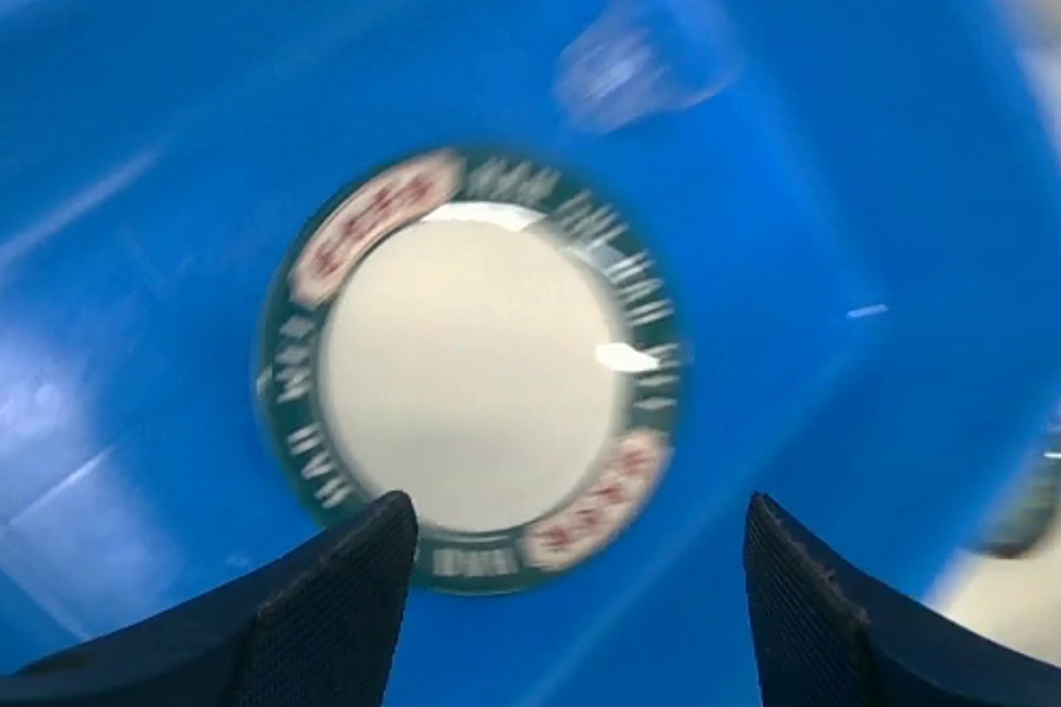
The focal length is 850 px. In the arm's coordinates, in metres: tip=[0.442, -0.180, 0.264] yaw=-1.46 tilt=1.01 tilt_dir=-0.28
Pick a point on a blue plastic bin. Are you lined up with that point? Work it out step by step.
Blue plastic bin: at (163, 71)
Spot straight below the gripper: (317, 460)
Error right in the picture ≈ -0.058 m
Error up in the picture ≈ 0.137 m
Picture right, in the arm's axes = (cos(yaw), sin(yaw)) = (cos(-1.46), sin(-1.46)) = (0.111, -0.994)
Picture up, in the arm's axes = (-sin(yaw), cos(yaw)) = (0.994, 0.111)
Move = error right * picture right + error up * picture up = -0.058 * (0.111, -0.994) + 0.137 * (0.994, 0.111) = (0.130, 0.073) m
New position = tip + move = (0.442, -0.180) + (0.130, 0.073) = (0.572, -0.107) m
Length of the move = sqrt(0.130^2 + 0.073^2) = 0.149 m
Lined up (within 0.02 m)? 0.149 >= 0.02, so no
